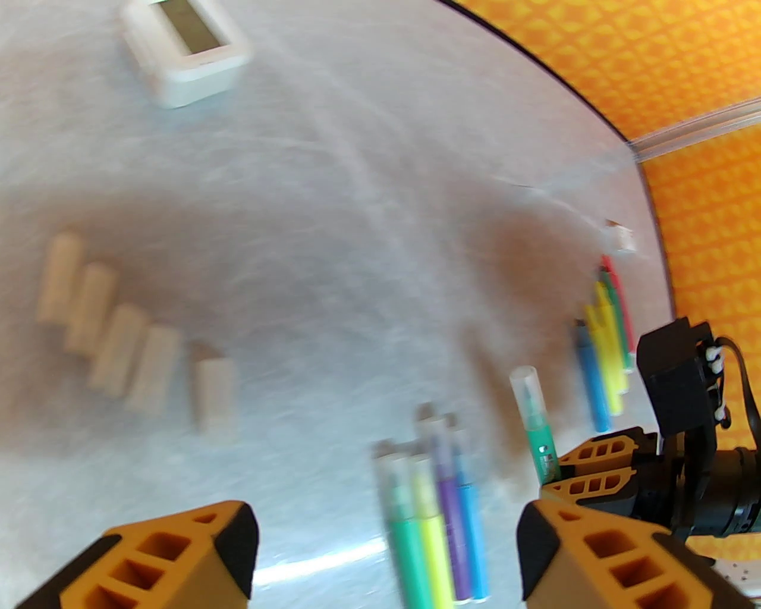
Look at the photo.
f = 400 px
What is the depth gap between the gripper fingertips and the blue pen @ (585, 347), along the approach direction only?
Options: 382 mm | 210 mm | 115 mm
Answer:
210 mm
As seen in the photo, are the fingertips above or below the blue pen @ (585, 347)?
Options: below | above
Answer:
below
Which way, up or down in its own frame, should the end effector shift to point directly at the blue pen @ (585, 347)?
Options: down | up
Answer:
down
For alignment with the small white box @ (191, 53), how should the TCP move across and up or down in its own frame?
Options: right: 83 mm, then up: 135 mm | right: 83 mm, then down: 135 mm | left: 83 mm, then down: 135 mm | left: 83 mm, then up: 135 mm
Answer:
left: 83 mm, then up: 135 mm
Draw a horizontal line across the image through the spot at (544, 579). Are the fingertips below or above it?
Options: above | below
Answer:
above
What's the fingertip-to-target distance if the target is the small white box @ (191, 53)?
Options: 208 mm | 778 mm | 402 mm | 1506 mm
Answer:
208 mm
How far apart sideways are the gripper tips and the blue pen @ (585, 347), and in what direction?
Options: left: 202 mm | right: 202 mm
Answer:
right: 202 mm
